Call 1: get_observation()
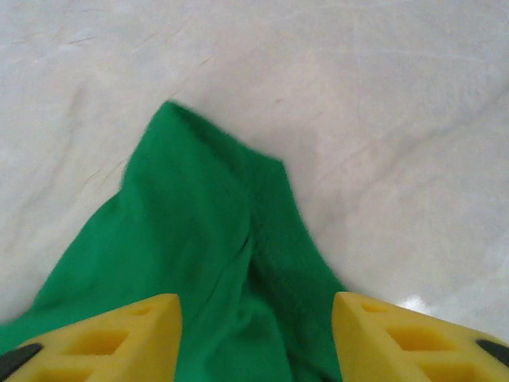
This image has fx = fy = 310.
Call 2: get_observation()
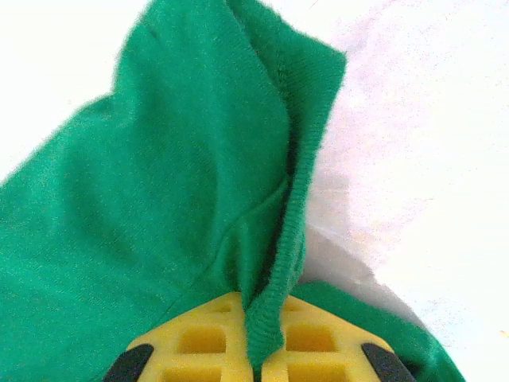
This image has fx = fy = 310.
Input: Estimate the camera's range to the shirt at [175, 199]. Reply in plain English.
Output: I'd estimate 4.2 in.
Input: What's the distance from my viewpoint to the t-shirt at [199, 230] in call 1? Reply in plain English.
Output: Somewhere near 5.5 in.
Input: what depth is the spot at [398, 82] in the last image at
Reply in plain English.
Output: About 4.0 in.
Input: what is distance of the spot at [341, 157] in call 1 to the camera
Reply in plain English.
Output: Roughly 5.3 in.
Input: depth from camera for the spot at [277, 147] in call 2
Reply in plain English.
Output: About 3.8 in from the camera.
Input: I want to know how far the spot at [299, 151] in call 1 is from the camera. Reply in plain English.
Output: Its depth is about 5.4 in.
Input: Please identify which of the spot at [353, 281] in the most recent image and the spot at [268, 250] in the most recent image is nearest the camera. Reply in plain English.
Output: The nearer one is the spot at [268, 250] in the most recent image.
